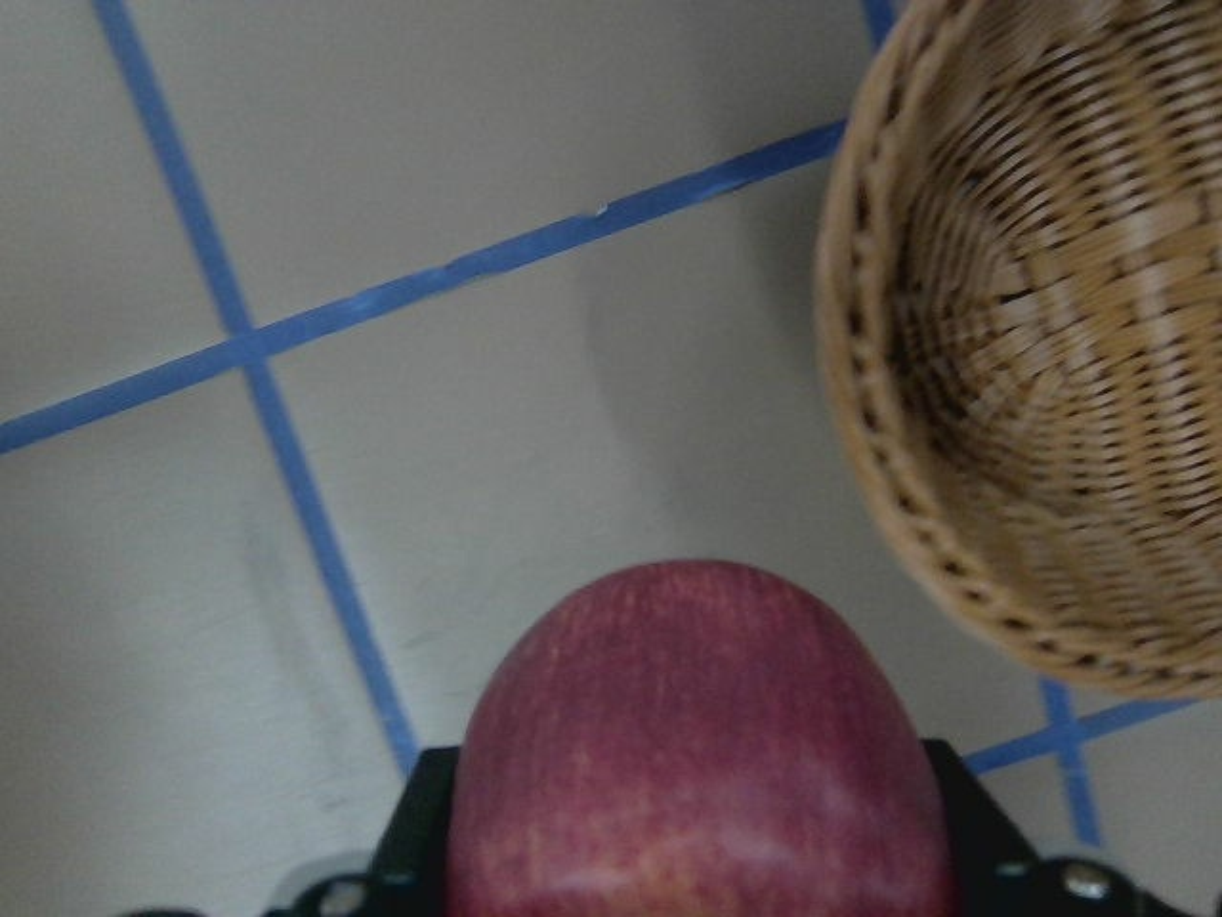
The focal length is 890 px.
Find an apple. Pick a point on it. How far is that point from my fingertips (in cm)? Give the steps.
Where the fingertips would meet: at (680, 778), depth ≈ 16.0 cm
Apple: at (690, 746), depth ≈ 11.5 cm
Forward = object depth − fingertip depth = 11.5 − 16.0 = -4.5 cm
Right of the fingertips ≈ -0.2 cm
Down from the fingertips ≈ -2.1 cm
Total distance = √(forward² + right² + down²) = √((-4.5)² + (-0.2)² + (-2.1)²) = 5.0 cm
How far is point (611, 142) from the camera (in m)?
0.291
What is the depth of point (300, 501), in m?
0.310
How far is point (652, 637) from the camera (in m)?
0.132
